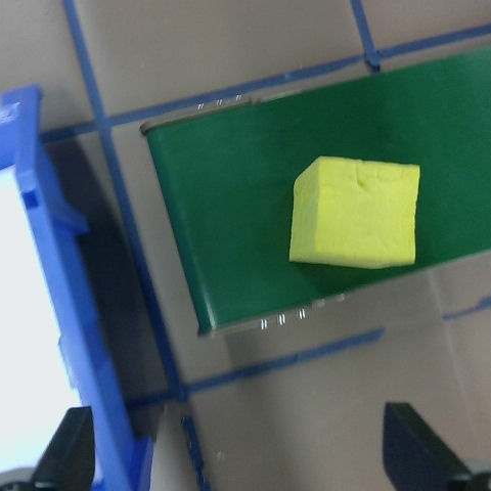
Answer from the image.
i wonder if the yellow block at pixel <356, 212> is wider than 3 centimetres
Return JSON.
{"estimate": true}
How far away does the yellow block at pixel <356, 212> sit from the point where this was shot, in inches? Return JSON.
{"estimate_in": 11.6}
